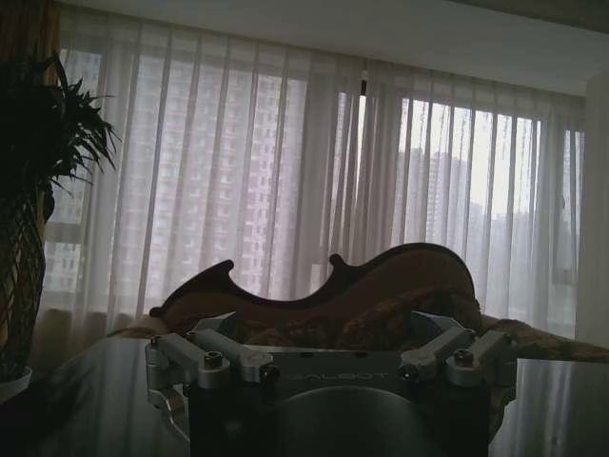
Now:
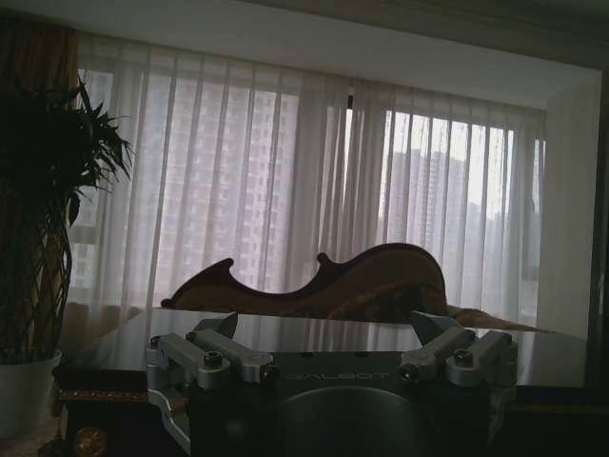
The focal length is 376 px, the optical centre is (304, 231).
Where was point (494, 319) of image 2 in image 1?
[542, 333]
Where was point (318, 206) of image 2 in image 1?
[328, 202]
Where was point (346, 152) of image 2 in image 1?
[359, 143]
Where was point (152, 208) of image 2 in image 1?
[143, 204]
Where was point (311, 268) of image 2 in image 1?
[321, 271]
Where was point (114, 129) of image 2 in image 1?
[96, 111]
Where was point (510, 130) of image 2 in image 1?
[538, 120]
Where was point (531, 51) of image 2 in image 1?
[578, 21]
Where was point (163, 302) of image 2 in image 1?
[152, 311]
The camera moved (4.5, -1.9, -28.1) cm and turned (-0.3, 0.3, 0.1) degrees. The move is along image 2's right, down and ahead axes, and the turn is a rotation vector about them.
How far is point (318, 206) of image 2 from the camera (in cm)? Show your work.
Match in image 1: (328, 202)
Lens distortion: small
With the camera's turn undone = (328, 202) rotated by (0.3, -0.3, -0.1) degrees = (326, 200)
Disparity in x = 326 - 318 = 8 px, too small to triangulate
Depth by eye ~ 277.9 cm
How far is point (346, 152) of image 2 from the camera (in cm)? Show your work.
Match in image 1: (359, 143)
Lens distortion: small
With the camera's turn undone = (359, 143) rotated by (0.3, -0.3, -0.1) degrees = (357, 141)
Disparity in x = 357 - 346 = 11 px
Pixels from centre = 357 - 304 = 53 px
Depth = (focal length * move right - pixels from centre * move ahead) / disparity = (376 * 4.5 - 53 * (-28.1)) / 11 = (1692 - (-1489.3)) / 11 = 3181.3 / 11 = 289.2 cm
